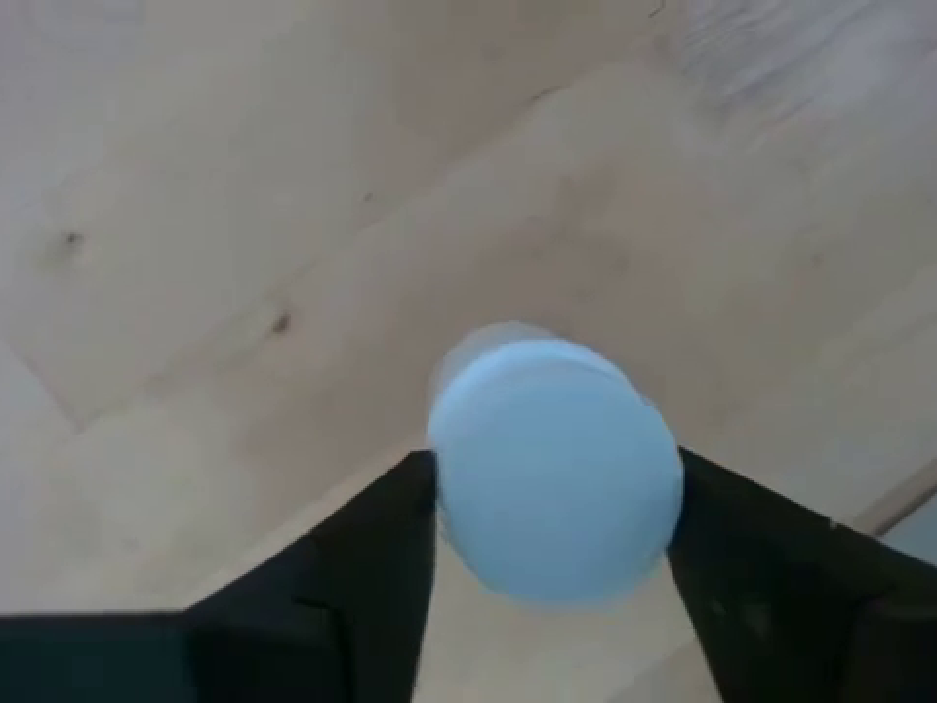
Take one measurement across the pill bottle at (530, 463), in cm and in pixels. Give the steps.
True size ≈ 3.6 cm
Edges: (438, 463), (682, 463)
Size in pixels = 682 − 438 = 244 px
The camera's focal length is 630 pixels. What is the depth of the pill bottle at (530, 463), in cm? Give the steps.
Depth = focal length × true size ÷ size in pixels = 630 × 3.6 ÷ 244 = 9.3 cm
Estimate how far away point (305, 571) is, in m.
0.065
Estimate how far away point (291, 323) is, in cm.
15.1
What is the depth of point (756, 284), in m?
0.162
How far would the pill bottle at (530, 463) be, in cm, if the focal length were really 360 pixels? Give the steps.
Depth = focal length × true size ÷ size in pixels = 360 × 3.6 ÷ 244 = 5.3 cm
